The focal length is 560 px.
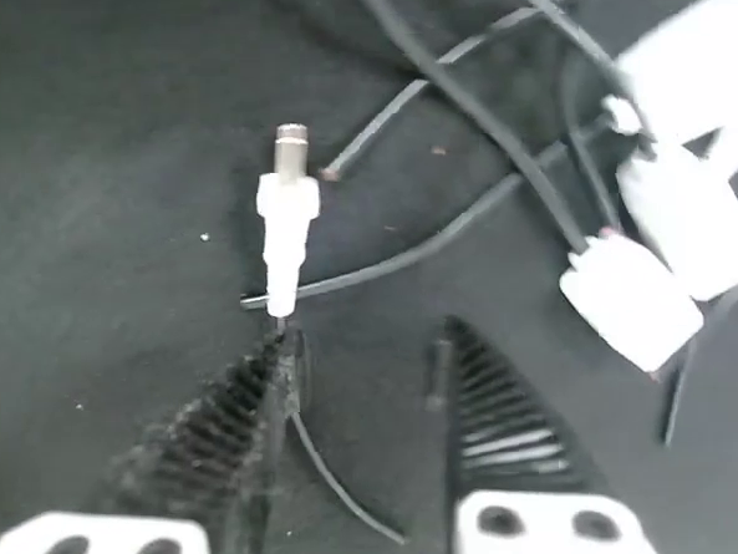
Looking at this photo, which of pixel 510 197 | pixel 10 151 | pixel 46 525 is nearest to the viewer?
pixel 46 525

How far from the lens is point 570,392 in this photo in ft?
0.800

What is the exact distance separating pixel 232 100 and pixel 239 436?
9.1 centimetres

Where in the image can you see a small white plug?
[288,217]

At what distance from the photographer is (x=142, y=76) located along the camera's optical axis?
13.8 centimetres

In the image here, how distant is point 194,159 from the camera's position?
150mm

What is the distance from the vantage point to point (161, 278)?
0.527 feet

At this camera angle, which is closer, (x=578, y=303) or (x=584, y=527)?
(x=584, y=527)

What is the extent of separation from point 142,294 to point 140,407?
3.9 cm

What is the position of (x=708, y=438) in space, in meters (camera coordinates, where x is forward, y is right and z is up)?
(0.295, 0.173, -0.082)

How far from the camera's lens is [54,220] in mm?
144

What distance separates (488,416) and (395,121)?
9.8cm

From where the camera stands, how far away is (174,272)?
16.1cm

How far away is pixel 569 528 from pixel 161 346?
0.129 m

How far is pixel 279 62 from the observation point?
148 millimetres

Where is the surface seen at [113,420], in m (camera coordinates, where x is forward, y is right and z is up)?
(0.174, -0.079, -0.044)

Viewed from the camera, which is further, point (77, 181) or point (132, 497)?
point (77, 181)

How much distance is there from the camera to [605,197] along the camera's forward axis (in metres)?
0.205
